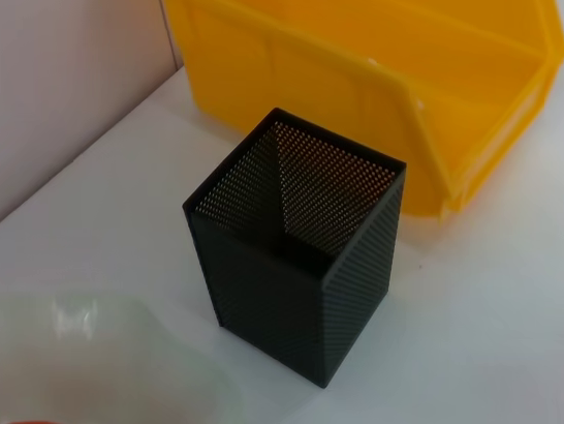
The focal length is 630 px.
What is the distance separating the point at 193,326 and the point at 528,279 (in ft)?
0.63

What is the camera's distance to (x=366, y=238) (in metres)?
0.27

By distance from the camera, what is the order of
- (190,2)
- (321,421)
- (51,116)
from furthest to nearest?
(51,116) > (190,2) > (321,421)

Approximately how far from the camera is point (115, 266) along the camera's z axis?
1.265 ft

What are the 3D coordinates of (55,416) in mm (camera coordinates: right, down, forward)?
(-118, 106, 328)

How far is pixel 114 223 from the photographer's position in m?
0.41

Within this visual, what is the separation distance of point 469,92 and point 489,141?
0.10 m

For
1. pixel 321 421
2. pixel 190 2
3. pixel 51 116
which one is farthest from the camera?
pixel 51 116

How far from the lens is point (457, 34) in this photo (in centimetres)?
41.1

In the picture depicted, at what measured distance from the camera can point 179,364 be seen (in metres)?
0.34

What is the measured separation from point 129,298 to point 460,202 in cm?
19.5

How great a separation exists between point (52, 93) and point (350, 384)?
10.25 inches

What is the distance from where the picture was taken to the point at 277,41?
33.4 cm

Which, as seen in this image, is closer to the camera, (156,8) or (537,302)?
(537,302)

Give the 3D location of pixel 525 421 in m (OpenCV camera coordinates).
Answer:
(0.119, 0.103, 0.313)

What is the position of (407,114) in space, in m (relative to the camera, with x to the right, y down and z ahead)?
(0.061, -0.047, 0.307)

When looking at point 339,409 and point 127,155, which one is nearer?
point 339,409

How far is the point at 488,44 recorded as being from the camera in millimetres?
401

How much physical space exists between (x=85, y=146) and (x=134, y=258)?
0.369 ft

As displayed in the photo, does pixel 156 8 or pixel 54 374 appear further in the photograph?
pixel 156 8

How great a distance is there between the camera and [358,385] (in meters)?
0.33

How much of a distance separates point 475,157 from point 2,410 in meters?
0.28

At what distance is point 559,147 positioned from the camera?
41.8 centimetres
